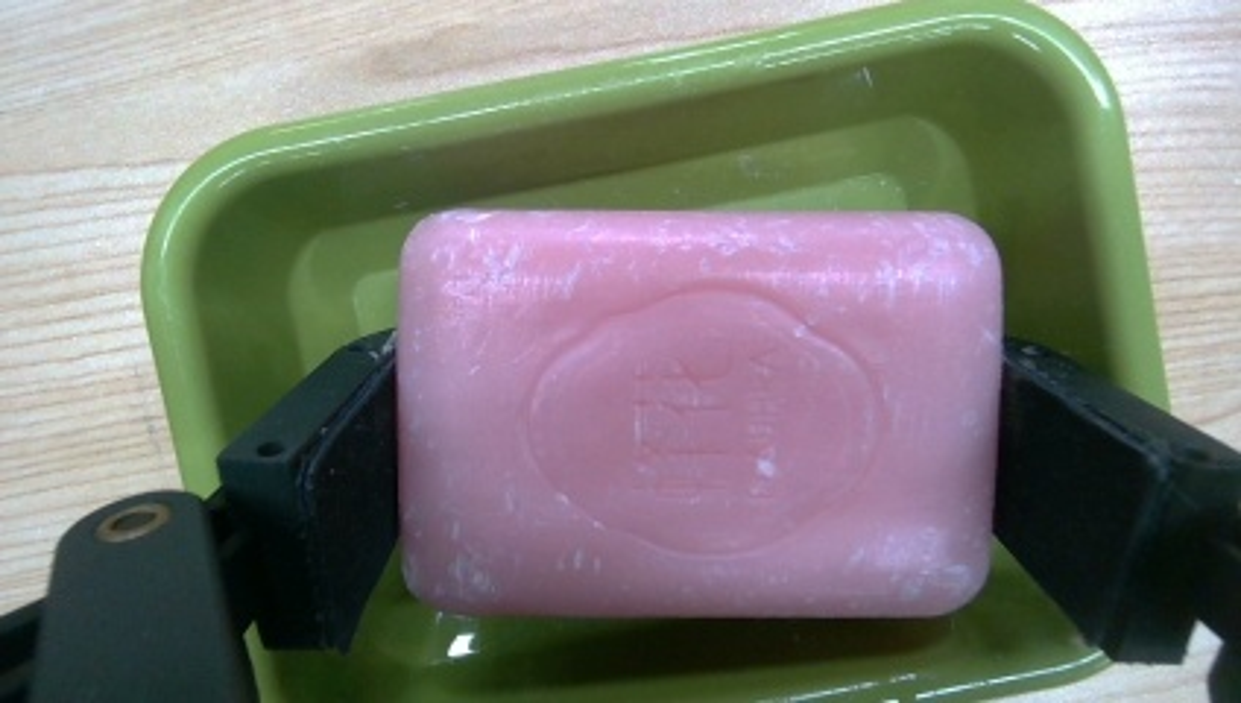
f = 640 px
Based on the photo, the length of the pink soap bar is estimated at 7.0 cm.
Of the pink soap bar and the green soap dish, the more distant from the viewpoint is the green soap dish.
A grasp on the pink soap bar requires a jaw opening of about 4.6 cm.
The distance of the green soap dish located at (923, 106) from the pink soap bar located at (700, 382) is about 5.9 cm.
